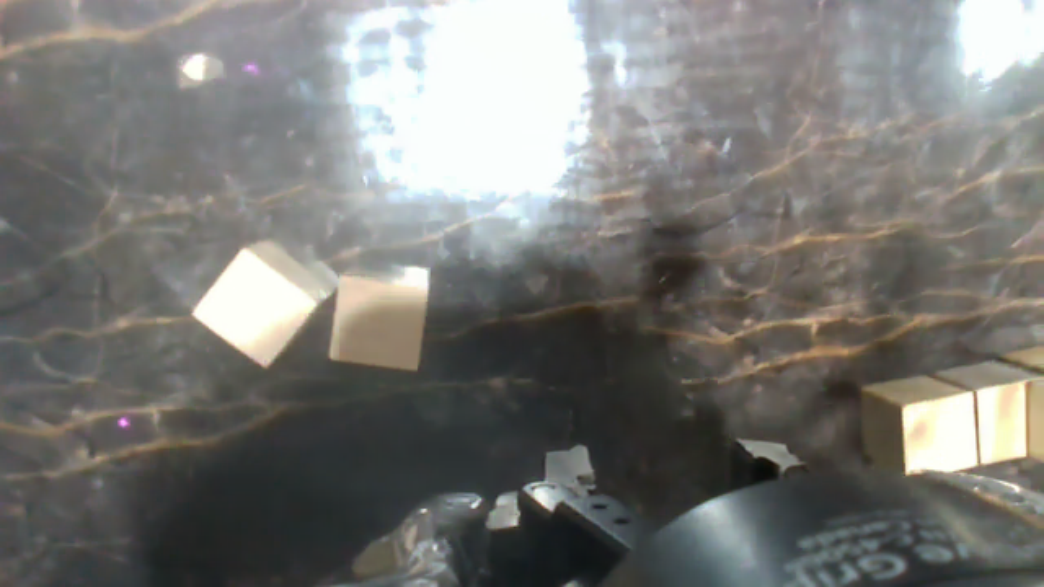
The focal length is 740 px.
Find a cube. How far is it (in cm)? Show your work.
Position in the image: (269, 291)
Edge pixels: (229, 341), (295, 260)
Span in the image = sqrt((295 - 229)^2 + (341 - 260)^2) = 104 px
Physical span: about 3.6 cm
Depth = focal length * physical span / span in the image = 740 * 3.6 / 104 = 25.6 cm
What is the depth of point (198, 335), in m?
0.274
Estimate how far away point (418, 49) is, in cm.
26.9
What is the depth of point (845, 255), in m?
0.299
